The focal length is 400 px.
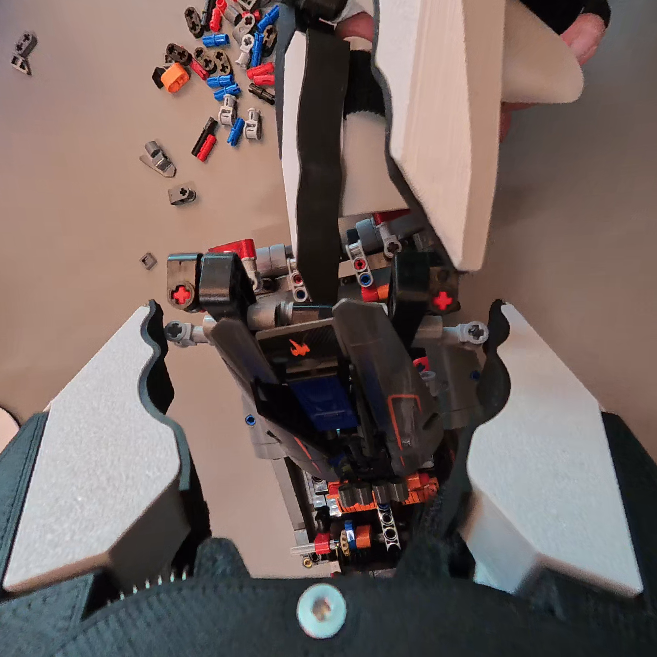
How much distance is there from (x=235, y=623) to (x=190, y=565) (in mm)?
233

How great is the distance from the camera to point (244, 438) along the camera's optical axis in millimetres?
247

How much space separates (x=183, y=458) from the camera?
0.073m

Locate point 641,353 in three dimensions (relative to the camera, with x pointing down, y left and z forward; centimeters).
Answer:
(1.4, -16.1, 20.5)

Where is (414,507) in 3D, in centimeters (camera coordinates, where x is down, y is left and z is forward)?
(8.9, -4.2, 19.3)

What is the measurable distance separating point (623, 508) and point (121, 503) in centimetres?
8.3

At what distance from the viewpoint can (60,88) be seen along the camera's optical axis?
0.255 metres

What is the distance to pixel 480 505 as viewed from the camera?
0.066 metres

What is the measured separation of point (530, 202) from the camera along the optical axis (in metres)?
0.211

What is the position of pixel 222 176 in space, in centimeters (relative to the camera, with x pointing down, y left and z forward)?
(-9.1, 6.4, 24.0)

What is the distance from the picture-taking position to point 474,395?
0.599 feet

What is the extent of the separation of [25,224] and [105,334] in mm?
93

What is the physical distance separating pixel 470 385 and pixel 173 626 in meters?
0.162

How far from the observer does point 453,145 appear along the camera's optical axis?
76 mm

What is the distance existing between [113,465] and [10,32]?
0.332 m

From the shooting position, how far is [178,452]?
0.074 metres

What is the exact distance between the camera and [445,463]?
0.183 meters
